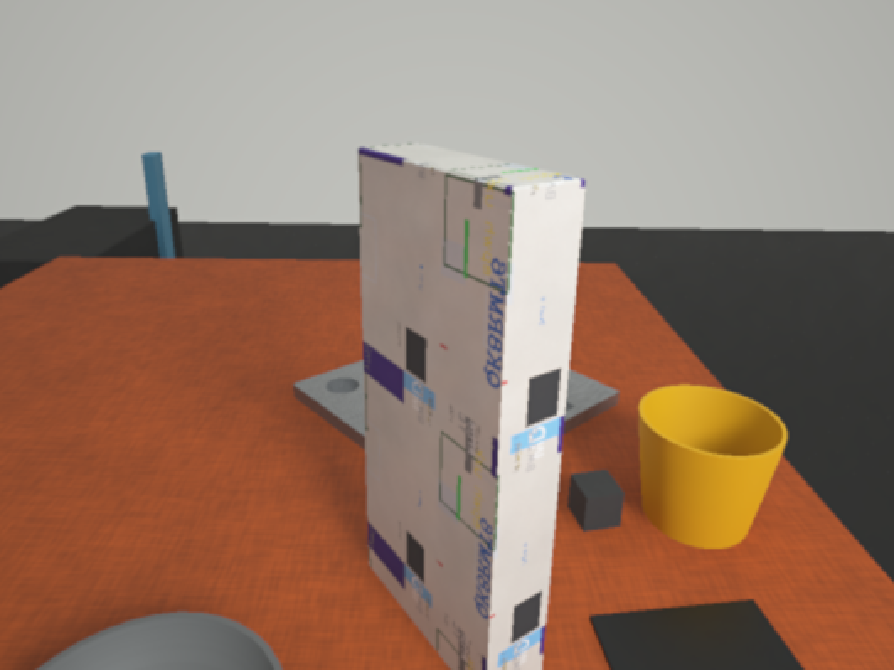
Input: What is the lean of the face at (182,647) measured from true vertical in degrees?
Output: 31
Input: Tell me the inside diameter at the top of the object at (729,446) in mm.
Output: 82
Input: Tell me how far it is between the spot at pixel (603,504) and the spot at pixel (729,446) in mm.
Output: 103
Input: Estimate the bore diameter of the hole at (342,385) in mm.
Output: 28
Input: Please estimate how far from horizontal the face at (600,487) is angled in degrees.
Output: 1
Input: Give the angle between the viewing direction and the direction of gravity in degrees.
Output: 66
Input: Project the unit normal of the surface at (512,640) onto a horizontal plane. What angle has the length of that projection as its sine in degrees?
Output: 90
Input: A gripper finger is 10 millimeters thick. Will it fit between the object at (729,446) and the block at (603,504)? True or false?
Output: True
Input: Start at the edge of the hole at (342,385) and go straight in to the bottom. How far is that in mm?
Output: 9
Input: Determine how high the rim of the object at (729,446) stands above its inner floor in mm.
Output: 68
